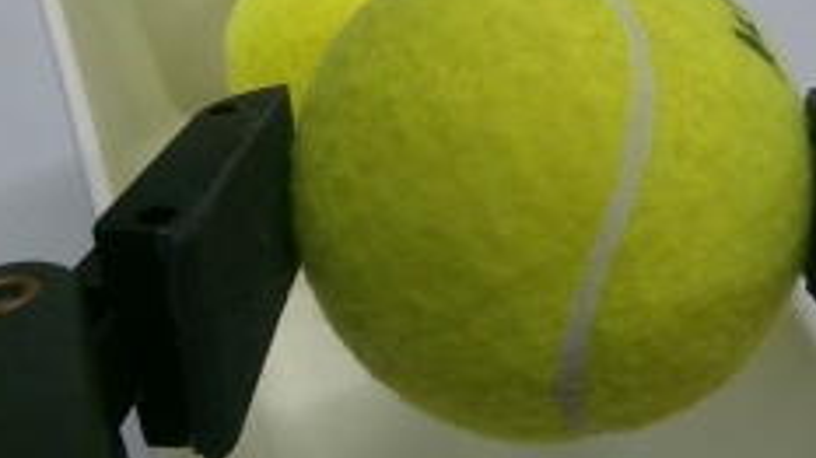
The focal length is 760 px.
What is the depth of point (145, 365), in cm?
7.4
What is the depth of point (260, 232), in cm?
8.6
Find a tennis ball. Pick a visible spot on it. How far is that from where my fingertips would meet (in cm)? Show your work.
Where the fingertips would meet: at (530, 173), depth ≈ 10.8 cm
Tennis ball: at (551, 159), depth ≈ 6.6 cm
Ahead = object depth − fingertip depth = 6.6 − 10.8 = -4.2 cm
Right of the fingertips ≈ 0.0 cm
Down from the fingertips ≈ 0.1 cm
Total distance = √(ahead² + right² + down²) = √((-4.2)² + 0.0² + 0.1²) = 4.2 cm
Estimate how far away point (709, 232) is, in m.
0.07
